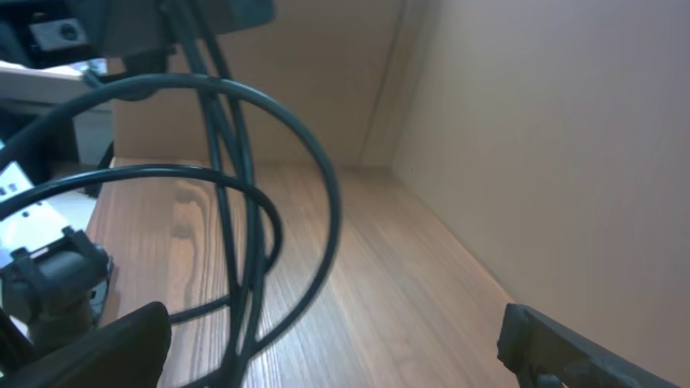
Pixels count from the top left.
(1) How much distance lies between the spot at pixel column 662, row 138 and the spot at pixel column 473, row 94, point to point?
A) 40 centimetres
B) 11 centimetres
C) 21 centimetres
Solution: A) 40 centimetres
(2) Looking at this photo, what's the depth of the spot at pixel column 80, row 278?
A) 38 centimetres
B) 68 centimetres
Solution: A) 38 centimetres
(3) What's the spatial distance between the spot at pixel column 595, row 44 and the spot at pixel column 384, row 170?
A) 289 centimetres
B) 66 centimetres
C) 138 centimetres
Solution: B) 66 centimetres
